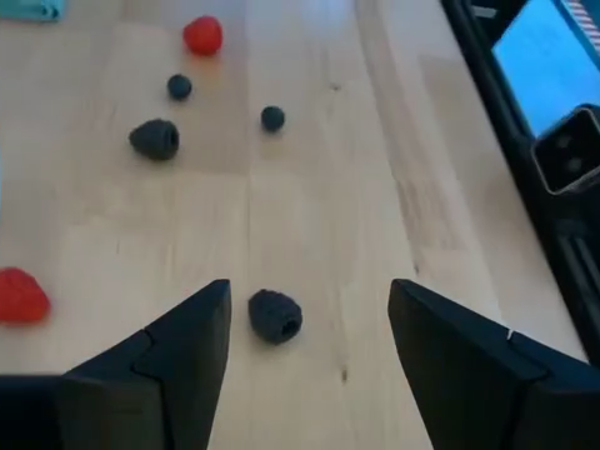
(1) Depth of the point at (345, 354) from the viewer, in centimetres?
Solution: Maybe 19.3 cm.
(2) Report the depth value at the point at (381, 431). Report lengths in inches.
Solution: About 7.0 in.
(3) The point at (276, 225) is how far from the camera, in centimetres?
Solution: 22.1 cm or so.
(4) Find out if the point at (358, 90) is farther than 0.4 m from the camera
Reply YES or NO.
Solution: NO
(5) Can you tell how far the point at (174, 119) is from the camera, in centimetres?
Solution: The camera is 24.2 cm from the point at (174, 119).
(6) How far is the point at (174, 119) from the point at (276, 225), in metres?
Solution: About 0.093 m apart.
